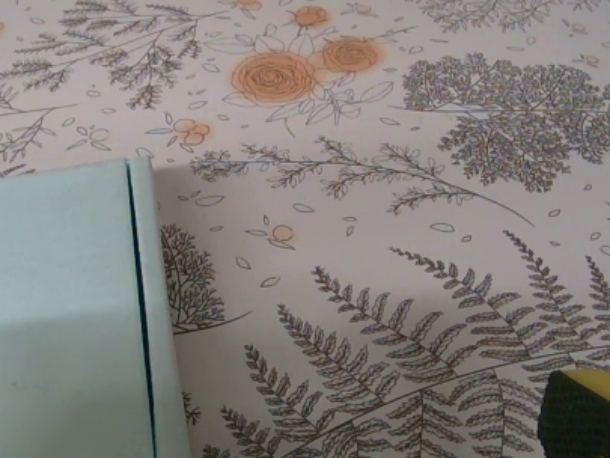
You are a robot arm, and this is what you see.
the spot at pixel x=172, y=189 z distance from camera ... 228 mm.
the spot at pixel x=143, y=451 depth value ... 127 mm.
Euclidean distance the spot at pixel x=143, y=451 to the spot at pixel x=292, y=309 ... 80 mm.
distance camera to the spot at pixel x=515, y=297 ... 206 mm.
nearer item, the spot at pixel x=514, y=210 vs the spot at pixel x=549, y=348 ... The spot at pixel x=549, y=348.
the spot at pixel x=292, y=309 depth estimate ... 198 mm.
viewer distance to the spot at pixel x=454, y=454 ... 173 mm.
the spot at pixel x=454, y=454 / the spot at pixel x=514, y=210 distance ... 98 mm.
